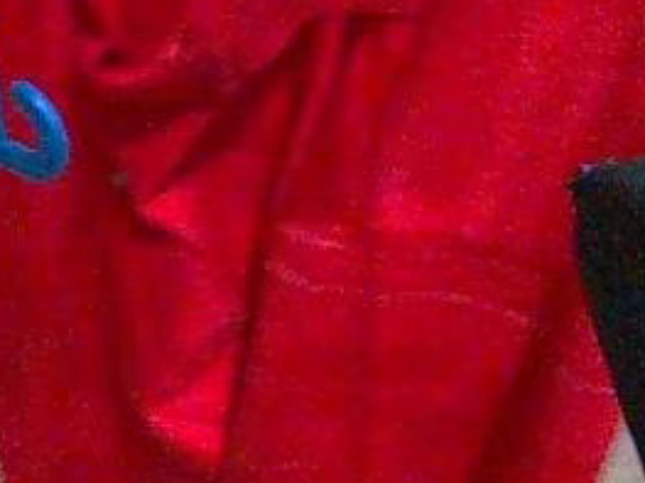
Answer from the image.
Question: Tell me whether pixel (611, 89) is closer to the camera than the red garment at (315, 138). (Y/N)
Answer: Y.

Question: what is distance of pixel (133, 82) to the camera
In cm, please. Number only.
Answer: 33.9

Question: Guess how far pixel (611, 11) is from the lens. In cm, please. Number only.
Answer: 27.3

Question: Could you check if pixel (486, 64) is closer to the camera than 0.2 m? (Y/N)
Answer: N.

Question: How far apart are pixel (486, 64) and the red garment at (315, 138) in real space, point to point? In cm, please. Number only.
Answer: 6.6

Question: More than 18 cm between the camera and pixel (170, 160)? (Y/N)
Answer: Y.

